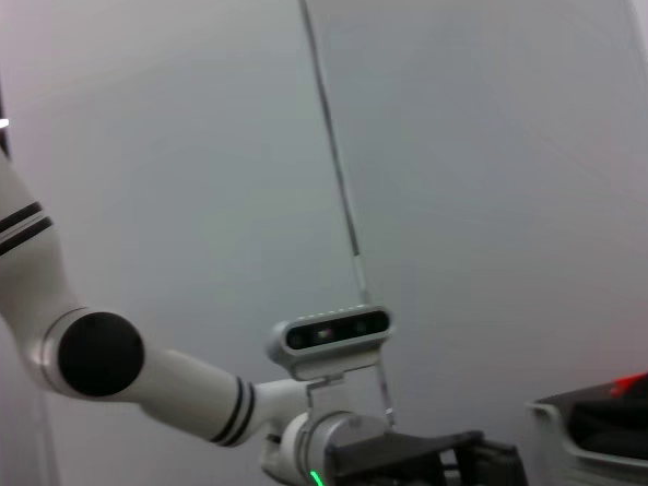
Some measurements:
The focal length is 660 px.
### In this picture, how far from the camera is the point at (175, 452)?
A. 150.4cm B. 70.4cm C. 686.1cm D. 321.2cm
B

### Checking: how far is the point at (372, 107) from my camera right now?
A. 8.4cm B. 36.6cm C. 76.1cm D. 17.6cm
C

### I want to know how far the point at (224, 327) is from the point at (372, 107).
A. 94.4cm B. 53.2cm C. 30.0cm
C

